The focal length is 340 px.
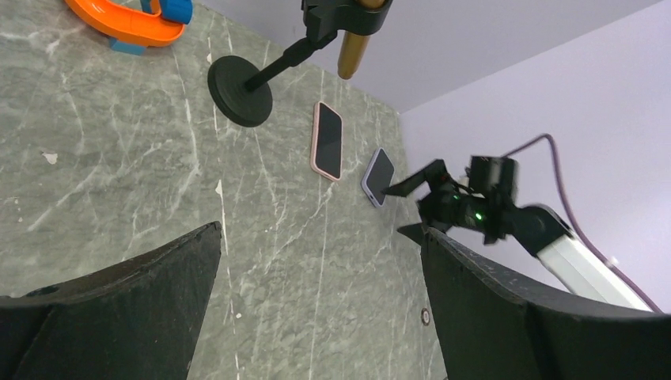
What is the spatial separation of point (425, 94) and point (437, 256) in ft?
2.845

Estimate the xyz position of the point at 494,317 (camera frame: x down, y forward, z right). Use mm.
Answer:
(30, 81, 38)

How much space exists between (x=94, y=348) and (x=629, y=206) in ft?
2.891

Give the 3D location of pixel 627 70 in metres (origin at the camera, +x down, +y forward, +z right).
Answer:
(-0.250, 0.695, 0.604)

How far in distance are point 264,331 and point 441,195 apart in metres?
0.351

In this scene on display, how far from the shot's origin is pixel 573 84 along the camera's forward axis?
2.467 ft

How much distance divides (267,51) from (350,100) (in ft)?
0.815

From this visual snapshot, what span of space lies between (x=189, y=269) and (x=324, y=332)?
45.8cm

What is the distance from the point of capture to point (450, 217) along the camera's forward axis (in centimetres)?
56.0

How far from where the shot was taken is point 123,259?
33.9 centimetres

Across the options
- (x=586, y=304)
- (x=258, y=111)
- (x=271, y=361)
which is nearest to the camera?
(x=586, y=304)

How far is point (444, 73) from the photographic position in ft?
2.700

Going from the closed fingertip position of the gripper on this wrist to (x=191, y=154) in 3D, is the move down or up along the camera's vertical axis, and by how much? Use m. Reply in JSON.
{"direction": "up", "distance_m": 0.065}

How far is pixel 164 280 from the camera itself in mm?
99

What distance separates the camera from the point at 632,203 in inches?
26.49

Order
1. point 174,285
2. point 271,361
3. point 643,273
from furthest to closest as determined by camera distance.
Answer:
1. point 643,273
2. point 271,361
3. point 174,285

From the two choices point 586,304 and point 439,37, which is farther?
point 439,37

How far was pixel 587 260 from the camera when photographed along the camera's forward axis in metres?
0.440

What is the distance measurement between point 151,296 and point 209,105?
422 mm

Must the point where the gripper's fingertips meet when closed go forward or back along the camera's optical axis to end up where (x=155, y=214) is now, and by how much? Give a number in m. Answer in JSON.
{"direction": "forward", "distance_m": 0.225}

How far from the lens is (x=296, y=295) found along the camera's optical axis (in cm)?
50.5

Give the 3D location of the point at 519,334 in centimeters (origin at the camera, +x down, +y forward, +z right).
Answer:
(3.0, 7.1, 3.9)

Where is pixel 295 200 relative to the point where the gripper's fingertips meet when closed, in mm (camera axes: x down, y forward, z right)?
(-4, 406, -57)

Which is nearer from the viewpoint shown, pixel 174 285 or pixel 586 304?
pixel 586 304

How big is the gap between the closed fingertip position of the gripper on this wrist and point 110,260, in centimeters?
28.2

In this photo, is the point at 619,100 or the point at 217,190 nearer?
the point at 217,190

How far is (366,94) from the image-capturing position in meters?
0.855
